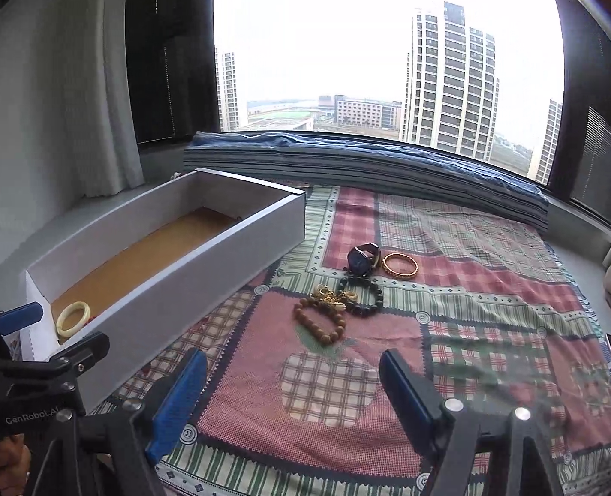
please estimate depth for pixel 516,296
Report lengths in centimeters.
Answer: 35.6 cm
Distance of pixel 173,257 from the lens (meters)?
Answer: 0.454 m
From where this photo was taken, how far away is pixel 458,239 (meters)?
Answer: 0.524 m
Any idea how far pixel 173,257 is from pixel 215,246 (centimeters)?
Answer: 19.4 cm
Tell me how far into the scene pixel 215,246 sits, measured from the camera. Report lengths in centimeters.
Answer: 31.7 cm
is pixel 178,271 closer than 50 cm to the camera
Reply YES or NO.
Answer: YES
